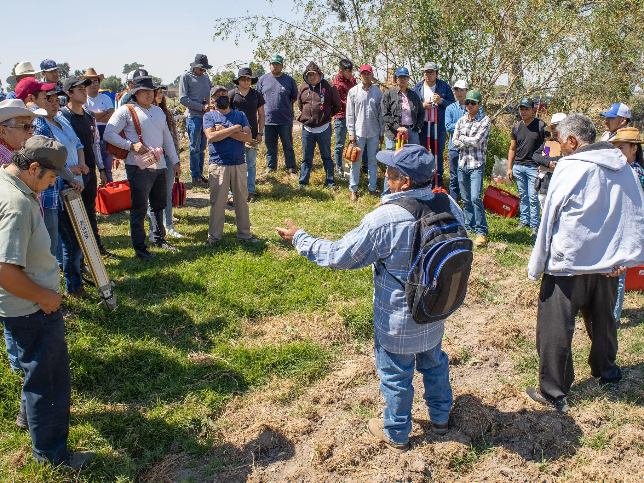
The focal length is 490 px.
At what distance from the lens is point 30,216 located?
273 cm

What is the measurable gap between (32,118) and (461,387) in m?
4.11

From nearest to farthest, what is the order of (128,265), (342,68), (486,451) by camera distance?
(486,451), (128,265), (342,68)

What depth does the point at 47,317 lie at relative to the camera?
2.93m

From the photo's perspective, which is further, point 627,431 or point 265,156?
point 265,156

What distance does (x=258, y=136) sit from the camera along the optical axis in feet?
29.6

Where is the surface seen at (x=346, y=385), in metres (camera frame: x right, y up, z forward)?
(0.21, -1.23, 4.14)

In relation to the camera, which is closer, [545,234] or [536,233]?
[545,234]

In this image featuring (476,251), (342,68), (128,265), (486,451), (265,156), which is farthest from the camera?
(265,156)

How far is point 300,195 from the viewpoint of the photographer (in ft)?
30.5

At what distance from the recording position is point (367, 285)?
571 cm

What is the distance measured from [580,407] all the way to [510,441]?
0.72 m

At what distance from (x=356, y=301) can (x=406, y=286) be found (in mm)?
2511

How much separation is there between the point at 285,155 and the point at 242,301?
5684mm

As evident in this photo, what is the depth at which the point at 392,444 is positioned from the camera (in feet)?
11.0

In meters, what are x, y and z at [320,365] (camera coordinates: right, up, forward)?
(-0.02, -1.12, 4.38)

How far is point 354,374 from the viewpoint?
167 inches

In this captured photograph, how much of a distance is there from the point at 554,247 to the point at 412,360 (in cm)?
136

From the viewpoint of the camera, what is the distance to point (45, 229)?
291cm

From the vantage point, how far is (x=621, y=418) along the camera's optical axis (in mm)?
3678

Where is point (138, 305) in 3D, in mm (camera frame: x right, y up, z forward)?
(-1907, -670, 5041)

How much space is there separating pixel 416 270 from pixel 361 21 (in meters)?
9.81

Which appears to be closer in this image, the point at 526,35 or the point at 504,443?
the point at 504,443
